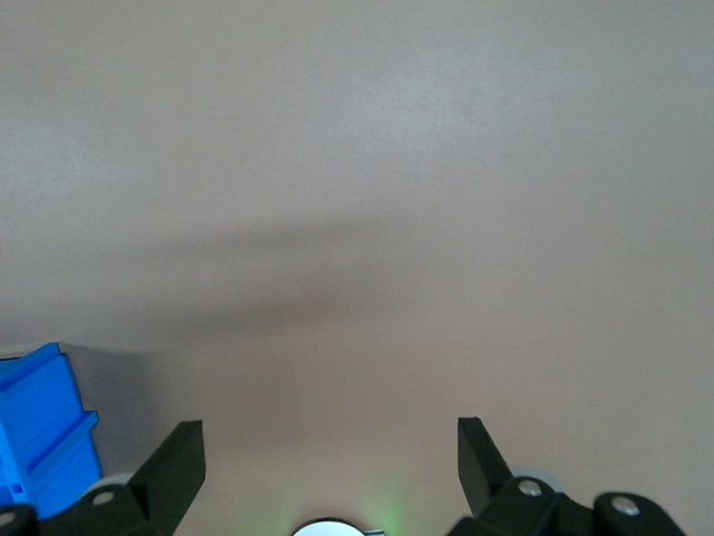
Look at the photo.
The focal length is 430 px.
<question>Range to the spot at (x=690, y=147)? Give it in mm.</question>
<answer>That's 551 mm.</answer>
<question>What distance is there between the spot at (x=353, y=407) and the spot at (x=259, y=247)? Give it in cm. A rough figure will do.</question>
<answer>It's about 27 cm.</answer>
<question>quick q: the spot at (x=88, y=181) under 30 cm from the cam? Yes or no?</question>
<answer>No.</answer>
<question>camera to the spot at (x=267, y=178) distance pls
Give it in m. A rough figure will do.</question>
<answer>Roughly 0.57 m.</answer>
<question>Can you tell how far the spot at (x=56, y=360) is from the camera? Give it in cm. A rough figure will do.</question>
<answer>Somewhere near 60 cm.</answer>
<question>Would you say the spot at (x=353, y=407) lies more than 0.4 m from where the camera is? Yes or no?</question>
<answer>Yes.</answer>
